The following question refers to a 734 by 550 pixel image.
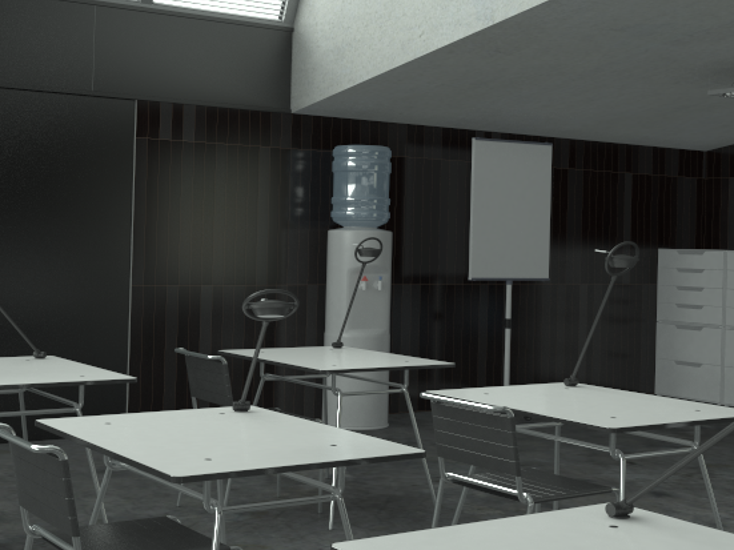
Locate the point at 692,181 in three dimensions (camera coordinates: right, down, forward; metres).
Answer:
(2.66, -0.77, 9.76)

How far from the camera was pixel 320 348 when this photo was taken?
5727 mm

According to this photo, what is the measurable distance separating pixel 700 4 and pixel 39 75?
11.7 feet

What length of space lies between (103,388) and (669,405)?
388 centimetres

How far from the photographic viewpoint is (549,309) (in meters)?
8.88

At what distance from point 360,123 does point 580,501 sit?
10.7 feet

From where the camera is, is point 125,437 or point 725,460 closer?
point 125,437

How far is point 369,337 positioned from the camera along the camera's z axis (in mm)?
7361

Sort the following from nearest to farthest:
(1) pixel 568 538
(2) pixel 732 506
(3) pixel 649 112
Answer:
(1) pixel 568 538 < (2) pixel 732 506 < (3) pixel 649 112

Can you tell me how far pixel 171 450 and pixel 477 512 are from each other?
2.61 meters

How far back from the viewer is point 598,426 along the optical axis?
3.48m

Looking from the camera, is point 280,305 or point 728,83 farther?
point 728,83

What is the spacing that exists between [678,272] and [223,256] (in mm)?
3903

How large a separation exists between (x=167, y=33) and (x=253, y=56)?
60 centimetres

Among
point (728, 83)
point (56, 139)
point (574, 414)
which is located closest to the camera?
point (574, 414)

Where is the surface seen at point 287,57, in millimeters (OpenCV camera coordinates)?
(-512, -1390, 7500)

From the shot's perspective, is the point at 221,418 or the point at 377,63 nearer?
the point at 221,418

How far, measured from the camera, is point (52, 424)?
3243 mm

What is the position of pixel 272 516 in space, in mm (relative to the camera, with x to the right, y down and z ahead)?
(-404, 1023, 5054)

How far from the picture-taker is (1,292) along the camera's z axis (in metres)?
6.51

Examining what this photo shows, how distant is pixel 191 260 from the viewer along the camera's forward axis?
7150 mm

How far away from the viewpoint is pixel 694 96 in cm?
785

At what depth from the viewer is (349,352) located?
5.56 metres
